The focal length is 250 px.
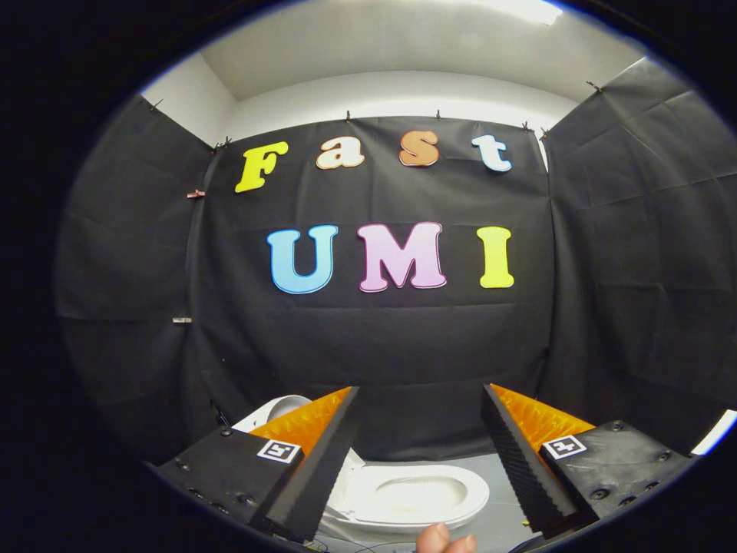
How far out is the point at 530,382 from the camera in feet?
3.044

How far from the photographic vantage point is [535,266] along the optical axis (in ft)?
3.172

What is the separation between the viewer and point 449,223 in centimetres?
102.7

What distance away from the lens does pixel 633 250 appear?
1.674 ft

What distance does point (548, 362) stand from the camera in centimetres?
92.0

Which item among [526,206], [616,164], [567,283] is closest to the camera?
[616,164]

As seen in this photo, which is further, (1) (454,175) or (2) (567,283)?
(1) (454,175)

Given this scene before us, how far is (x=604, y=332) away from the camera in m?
0.640

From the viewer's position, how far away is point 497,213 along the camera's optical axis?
1.012 meters

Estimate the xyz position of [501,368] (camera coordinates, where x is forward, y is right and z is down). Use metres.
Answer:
(0.931, 0.573, 0.472)

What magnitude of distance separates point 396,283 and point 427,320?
21.3 centimetres

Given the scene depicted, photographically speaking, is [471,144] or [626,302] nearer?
[626,302]

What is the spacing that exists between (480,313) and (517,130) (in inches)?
48.02

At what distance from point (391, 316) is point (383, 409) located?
482 mm

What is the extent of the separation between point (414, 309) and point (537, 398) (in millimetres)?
878

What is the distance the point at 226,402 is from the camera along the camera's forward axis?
1.006m

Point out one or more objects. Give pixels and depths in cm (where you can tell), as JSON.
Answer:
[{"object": "lid", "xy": [279, 406]}, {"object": "grey floor", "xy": [497, 514]}, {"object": "black cloth wall", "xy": [400, 346], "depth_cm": 96.7}, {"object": "toilet", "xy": [408, 499]}, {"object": "white ceiling", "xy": [400, 54]}]

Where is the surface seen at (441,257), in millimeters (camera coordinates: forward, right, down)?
(1008, 297, -91)
